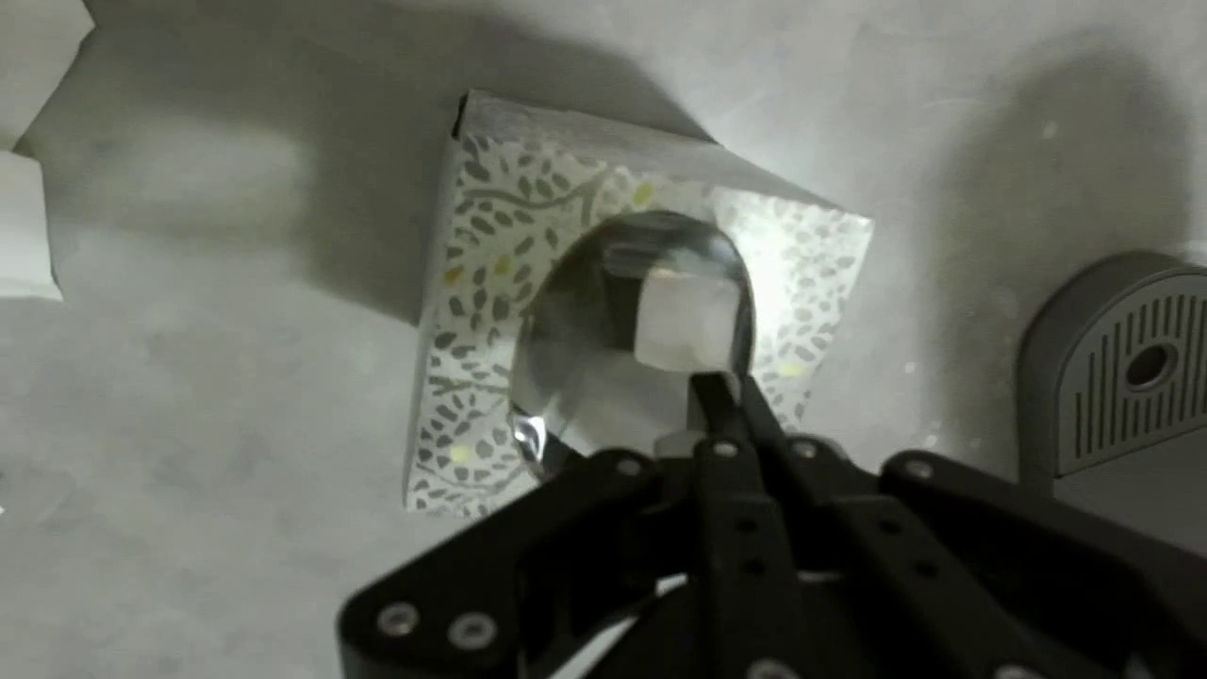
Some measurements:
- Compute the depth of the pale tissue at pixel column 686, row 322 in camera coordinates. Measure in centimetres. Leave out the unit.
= 16.9
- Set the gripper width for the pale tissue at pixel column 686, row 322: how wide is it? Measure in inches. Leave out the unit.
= 1.0
